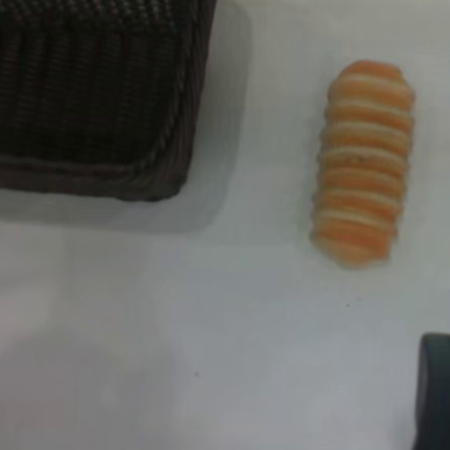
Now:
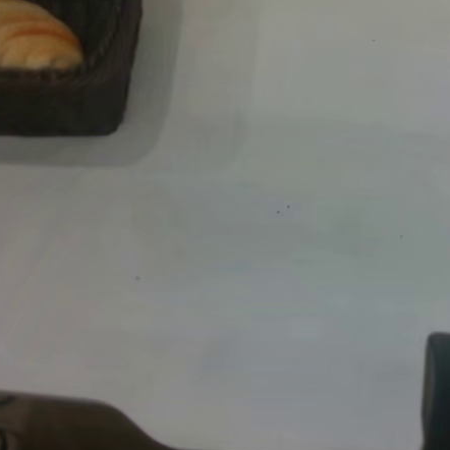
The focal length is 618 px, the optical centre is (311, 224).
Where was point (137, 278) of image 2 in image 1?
[198, 371]
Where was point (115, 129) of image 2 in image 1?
[177, 192]
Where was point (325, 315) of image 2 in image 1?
[394, 430]
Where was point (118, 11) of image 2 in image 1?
[181, 88]
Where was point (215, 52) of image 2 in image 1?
[286, 102]
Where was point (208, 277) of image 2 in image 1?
[270, 375]
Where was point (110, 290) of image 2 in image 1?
[170, 383]
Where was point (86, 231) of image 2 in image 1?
[146, 313]
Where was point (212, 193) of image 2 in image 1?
[277, 276]
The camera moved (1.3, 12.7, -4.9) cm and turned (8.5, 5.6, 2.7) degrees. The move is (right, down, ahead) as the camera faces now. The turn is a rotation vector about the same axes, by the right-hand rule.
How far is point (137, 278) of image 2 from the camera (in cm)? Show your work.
Same point in image 1: (198, 371)
Lens distortion: small
With the camera's turn undone = (198, 371) rotated by (-8.5, -5.6, -2.7) degrees = (137, 484)
Parallax in y = 484 - 278 = 206 px
Pixels from centre = 484 - 224 = 260 px
Depth = (focal length * move down - pixels from centre * move ahead) / parallax = (618 * 12.7 - 260 * (-4.9)) / 206 = (7848.6 - (-1274)) / 206 = 9122.6 / 206 = 44.3 cm
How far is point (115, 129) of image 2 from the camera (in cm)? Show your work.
Same point in image 1: (177, 192)
Lens distortion: small
With the camera's turn undone = (177, 192) rotated by (-8.5, -5.6, -2.7) degrees = (112, 292)
Parallax in y = 292 - 129 = 163 px
Pixels from centre = 292 - 224 = 68 px
Depth = (focal length * move down - pixels from centre * move ahead) / parallax = (618 * 12.7 - 68 * (-4.9)) / 163 = (7848.6 - (-333.2)) / 163 = 8181.8 / 163 = 50.2 cm
